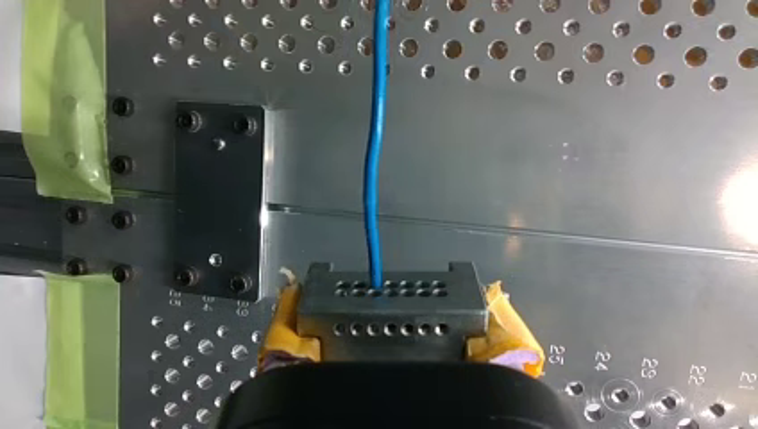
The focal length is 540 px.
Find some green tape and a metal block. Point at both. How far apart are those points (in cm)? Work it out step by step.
Green tape: at (65, 22), depth ≈ 28.5 cm
Metal block: at (218, 129), depth ≈ 27.0 cm
Gap across the image ≈ 10.4 cm
Depth gap = 28.5 - 27.0 = 1.5 cm
Distance = sqrt(gap across the image^2 + depth gap^2) = sqrt(10.4^2 + 1.5^2) = 10.5 cm
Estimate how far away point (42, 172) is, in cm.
30.0
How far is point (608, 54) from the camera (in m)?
0.229
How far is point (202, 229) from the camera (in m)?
0.280
